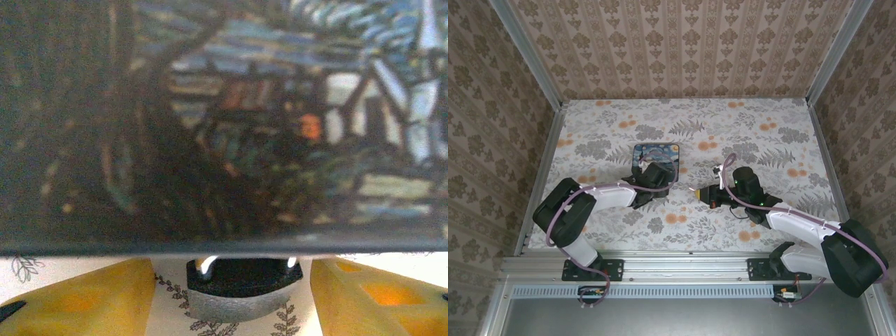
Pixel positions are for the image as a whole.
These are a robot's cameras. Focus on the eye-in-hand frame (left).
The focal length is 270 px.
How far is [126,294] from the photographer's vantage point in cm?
7.2

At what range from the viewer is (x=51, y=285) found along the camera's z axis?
0.071 metres

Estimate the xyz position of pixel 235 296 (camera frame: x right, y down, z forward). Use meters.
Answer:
(0.002, 0.033, 0.070)

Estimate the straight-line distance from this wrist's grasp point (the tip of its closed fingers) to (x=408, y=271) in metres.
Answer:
0.072

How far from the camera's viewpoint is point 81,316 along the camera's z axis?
2.30 inches

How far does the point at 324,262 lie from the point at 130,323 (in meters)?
0.059

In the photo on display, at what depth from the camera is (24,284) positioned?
0.091m

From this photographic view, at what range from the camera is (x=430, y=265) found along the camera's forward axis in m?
0.109

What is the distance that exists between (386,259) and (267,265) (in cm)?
6.3

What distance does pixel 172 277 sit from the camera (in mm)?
96

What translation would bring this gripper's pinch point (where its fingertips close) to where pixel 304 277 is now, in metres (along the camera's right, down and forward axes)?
(0.028, 0.007, 0.009)

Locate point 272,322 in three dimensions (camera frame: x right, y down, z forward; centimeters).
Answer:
(1.7, 5.6, 9.9)

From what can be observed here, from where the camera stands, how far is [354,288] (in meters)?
0.068

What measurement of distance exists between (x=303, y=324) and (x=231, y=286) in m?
0.049

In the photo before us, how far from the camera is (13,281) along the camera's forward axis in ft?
0.296

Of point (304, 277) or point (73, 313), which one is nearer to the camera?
point (73, 313)

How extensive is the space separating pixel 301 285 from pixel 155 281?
5.4 cm

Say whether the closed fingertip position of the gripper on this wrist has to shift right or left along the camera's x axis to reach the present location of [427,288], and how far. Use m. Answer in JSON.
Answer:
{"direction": "right", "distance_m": 0.048}

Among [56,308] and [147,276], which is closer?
[56,308]

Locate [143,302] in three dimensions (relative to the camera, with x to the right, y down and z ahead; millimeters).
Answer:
(-26, 43, 86)

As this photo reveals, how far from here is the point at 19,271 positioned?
0.091 metres

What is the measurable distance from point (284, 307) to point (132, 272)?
5.7cm

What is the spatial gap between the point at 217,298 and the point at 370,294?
0.133ft
